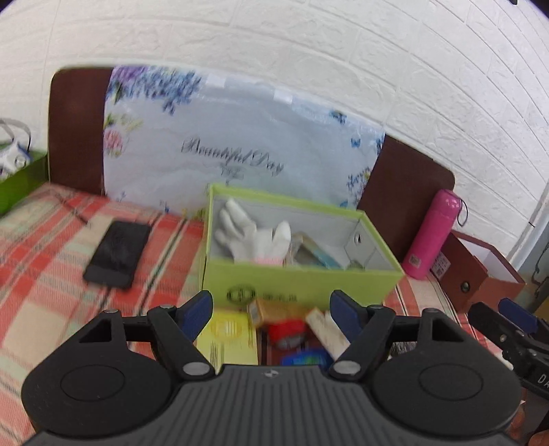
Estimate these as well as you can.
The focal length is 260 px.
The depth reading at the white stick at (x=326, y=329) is 24.2cm.
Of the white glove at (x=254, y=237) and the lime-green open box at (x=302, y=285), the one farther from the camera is the white glove.
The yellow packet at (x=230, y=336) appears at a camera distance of 26.1cm.
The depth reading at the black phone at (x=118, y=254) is 31.7cm.
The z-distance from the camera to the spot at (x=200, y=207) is 45.3cm.
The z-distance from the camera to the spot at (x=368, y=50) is 32.2cm.
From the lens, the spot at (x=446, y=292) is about 46.2cm away.
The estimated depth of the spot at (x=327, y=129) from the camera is 38.1cm.
